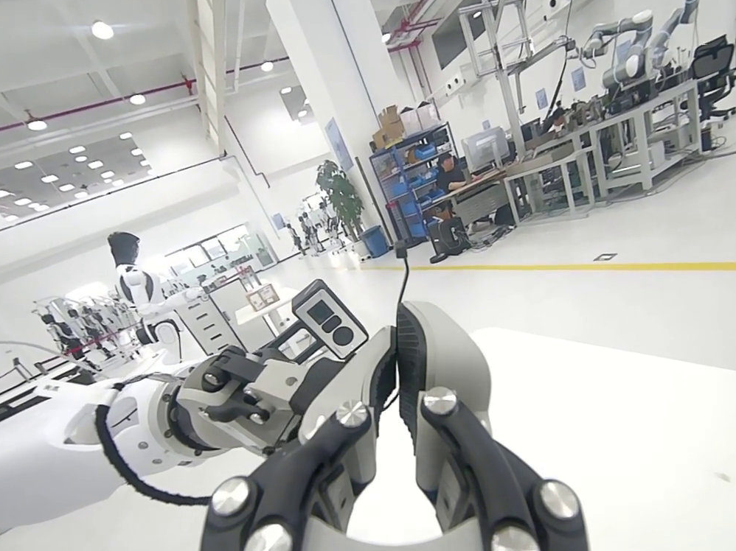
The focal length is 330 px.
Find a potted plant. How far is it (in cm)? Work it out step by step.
Position in the image: (334, 183)
Opposite edges: (322, 163), (362, 231)
Span in pixels = √((362 − 322)² + (231 − 163)²) = 79 px
Real span ≈ 123.0 cm
Distance from the camera = focal length × real span ÷ span in pixels = 330 × 123.0 ÷ 79 = 513.8 cm
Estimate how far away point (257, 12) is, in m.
4.876
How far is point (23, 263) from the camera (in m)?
5.402
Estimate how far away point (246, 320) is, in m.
2.609
